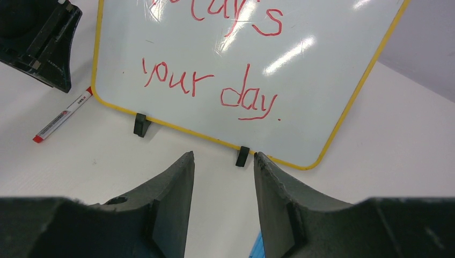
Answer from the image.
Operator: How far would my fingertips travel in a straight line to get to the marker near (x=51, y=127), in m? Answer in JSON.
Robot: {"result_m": 0.307}
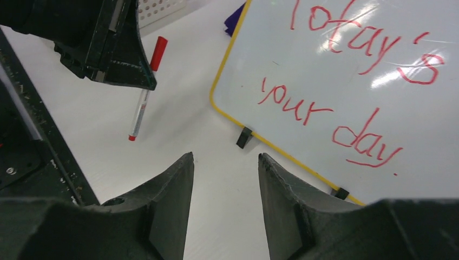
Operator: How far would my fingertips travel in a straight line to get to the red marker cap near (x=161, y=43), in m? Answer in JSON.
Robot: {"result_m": 0.187}
